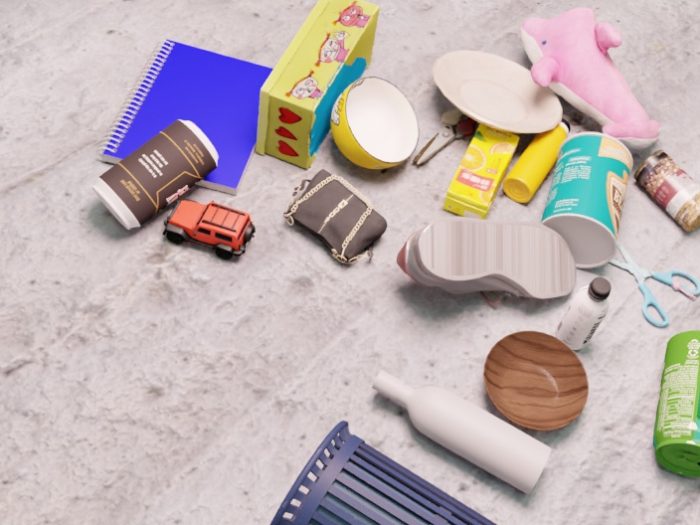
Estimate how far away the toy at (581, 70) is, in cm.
126.2
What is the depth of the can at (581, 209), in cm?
115.8
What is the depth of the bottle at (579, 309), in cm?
104.0
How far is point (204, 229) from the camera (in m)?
1.02
